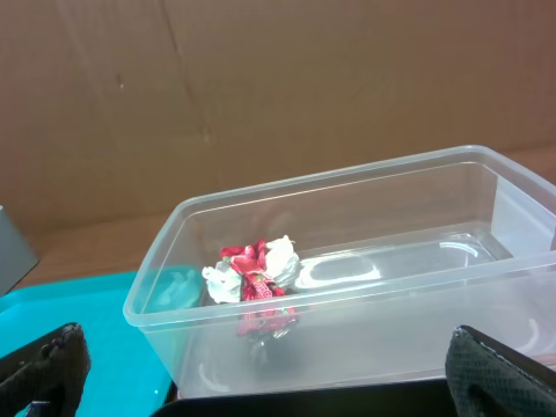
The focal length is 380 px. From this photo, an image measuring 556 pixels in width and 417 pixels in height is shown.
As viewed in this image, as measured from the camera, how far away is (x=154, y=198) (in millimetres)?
655

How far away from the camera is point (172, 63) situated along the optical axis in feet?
1.797

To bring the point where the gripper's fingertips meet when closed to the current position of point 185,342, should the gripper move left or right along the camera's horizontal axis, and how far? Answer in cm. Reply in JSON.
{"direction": "left", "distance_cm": 6.0}

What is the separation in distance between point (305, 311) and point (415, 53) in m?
0.445

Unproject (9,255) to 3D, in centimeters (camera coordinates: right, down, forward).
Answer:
(-40.0, 7.0, 54.3)

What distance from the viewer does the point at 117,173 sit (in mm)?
635

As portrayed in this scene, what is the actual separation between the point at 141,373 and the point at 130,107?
408mm

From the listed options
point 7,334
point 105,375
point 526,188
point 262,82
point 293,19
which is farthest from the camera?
point 262,82

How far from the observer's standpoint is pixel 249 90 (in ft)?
1.846

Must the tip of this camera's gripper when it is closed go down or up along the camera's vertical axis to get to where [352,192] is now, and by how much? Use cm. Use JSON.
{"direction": "up", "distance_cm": 5.1}

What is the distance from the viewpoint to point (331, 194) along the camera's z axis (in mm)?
398

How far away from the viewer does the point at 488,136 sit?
22.90 inches

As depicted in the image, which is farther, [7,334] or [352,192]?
[7,334]

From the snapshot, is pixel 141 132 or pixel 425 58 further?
pixel 141 132

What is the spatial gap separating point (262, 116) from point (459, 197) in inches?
12.23

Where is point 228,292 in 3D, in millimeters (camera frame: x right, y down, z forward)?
(-50, 86, 382)

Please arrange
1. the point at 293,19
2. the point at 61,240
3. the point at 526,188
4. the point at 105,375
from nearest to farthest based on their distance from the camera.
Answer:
the point at 526,188 → the point at 105,375 → the point at 293,19 → the point at 61,240

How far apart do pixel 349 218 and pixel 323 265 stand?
0.059 m

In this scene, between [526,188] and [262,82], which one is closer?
[526,188]

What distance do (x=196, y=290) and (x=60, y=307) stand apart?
0.658ft

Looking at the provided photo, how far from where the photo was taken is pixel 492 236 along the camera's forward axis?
36.8 centimetres

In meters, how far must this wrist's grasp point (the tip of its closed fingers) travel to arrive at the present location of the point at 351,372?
0.206

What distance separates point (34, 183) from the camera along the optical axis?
652 millimetres

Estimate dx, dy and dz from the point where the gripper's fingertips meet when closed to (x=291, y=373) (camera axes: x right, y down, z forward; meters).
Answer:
(0.013, 0.085, 0.178)

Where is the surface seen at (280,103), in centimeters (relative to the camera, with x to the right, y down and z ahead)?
(0.4, -15.9, 57.0)

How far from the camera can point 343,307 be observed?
23.3 cm

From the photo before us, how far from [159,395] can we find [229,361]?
0.290 ft
